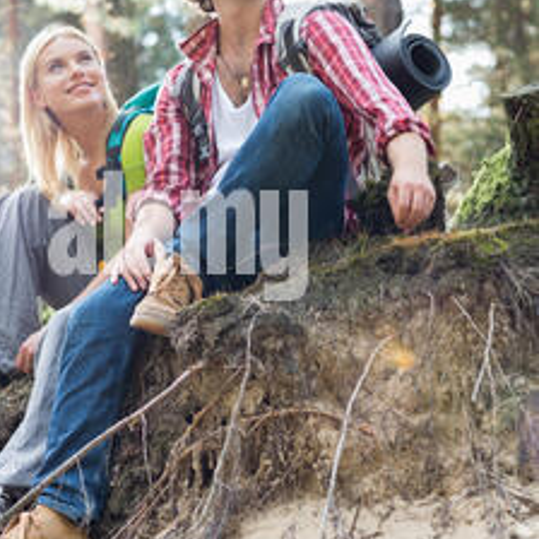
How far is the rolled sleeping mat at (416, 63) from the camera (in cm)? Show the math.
Endpoints: (388, 34), (438, 98)
Physical size ≈ 27.1 cm
Apparent size = √((438 - 388)² + (98 - 34)²) = 81 px
Focal length ≈ 1030 px
Distance from the camera = focal length × physical size / apparent size = 1030 × 27.1 / 81 = 344.6 cm
